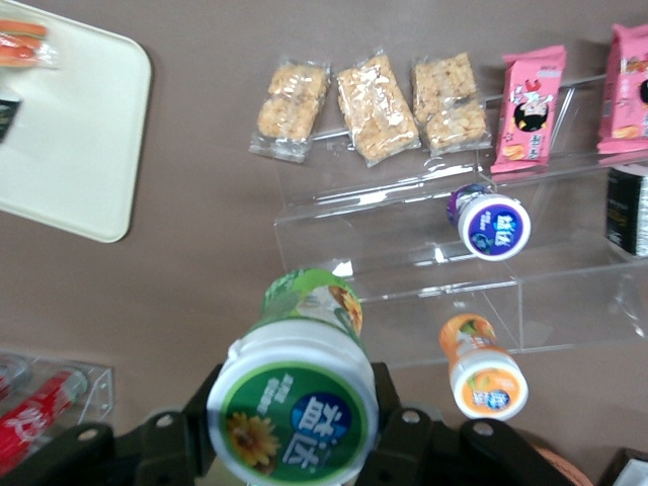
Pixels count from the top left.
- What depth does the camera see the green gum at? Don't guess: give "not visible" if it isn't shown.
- About 11.8 centimeters.
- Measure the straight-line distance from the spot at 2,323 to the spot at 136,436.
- About 68.5 centimeters.
